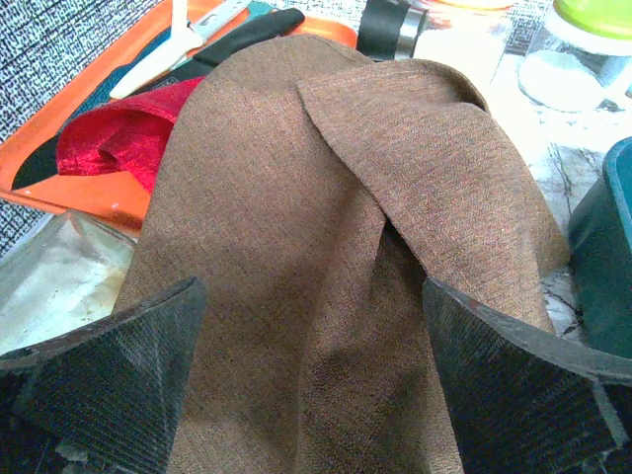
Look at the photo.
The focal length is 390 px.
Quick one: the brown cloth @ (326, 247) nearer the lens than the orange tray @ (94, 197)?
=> Yes.
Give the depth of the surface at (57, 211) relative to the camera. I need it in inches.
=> 10.0 inches.
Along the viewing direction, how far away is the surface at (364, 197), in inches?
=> 7.7 inches.
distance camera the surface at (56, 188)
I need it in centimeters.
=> 26.9 centimeters.
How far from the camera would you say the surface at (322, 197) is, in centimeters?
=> 20.5 centimeters.
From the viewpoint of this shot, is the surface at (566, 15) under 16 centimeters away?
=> No.
